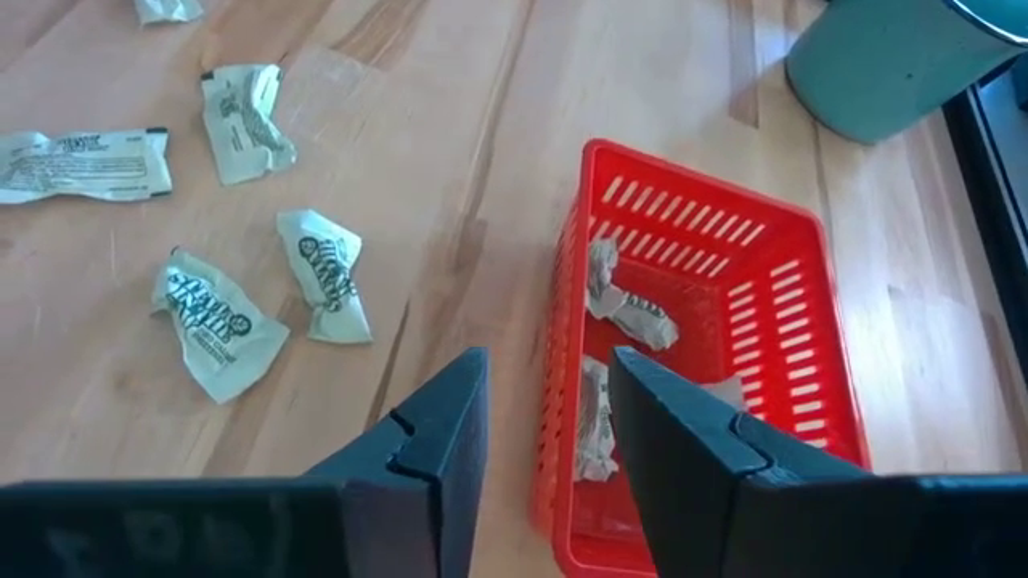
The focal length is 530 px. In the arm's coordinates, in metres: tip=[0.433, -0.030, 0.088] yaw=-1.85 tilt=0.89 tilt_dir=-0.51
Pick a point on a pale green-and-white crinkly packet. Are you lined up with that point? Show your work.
Pale green-and-white crinkly packet: pixel (323, 246)
Where the gripper would land, going straight down: (467, 460)
Gap right in the image: about -0.062 m
Gap up in the image: about 0.070 m
Image right, in the arm's axes = (cos(yaw), sin(yaw)) = (cos(-1.85), sin(-1.85)) = (-0.276, -0.961)
Image up, in the arm's axes = (-sin(yaw), cos(yaw)) = (0.961, -0.276)
Move = gap right * image right + gap up * image up = -0.062 * (-0.276, -0.961) + 0.070 * (0.961, -0.276) = (0.084, 0.040) m
Target = tip + move = (0.433, -0.030) + (0.084, 0.040) = (0.517, 0.010) m
Distance to move = sqrt(0.084^2 + 0.040^2) = 0.093 m
Lined up (within 0.02 m)? 0.093 >= 0.02, so no
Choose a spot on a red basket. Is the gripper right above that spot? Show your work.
Red basket: pixel (723, 249)
Where the gripper would land, going straight down: (467, 460)
Gap right in the image: about 0.110 m
Gap up in the image: about 0.095 m
Image right, in the arm's axes = (cos(yaw), sin(yaw)) = (cos(-1.85), sin(-1.85)) = (-0.276, -0.961)
Image up, in the arm's axes = (-sin(yaw), cos(yaw)) = (0.961, -0.276)
Move = gap right * image right + gap up * image up = 0.110 * (-0.276, -0.961) + 0.095 * (0.961, -0.276) = (0.061, -0.132) m
Target = tip + move = (0.433, -0.030) + (0.061, -0.132) = (0.494, -0.162) m
Distance to move = sqrt(0.061^2 + (-0.132)^2) = 0.145 m
Lined up (within 0.02 m)? 0.145 >= 0.02, so no
